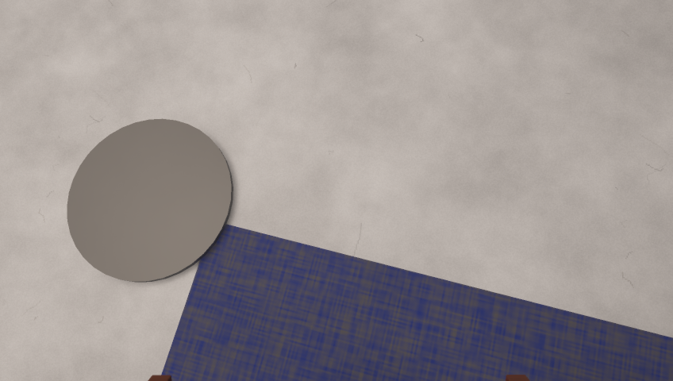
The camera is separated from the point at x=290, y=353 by 268 mm.
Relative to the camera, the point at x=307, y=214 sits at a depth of 290 mm.
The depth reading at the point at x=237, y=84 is 318 mm.
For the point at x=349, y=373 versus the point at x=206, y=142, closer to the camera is the point at x=349, y=373.
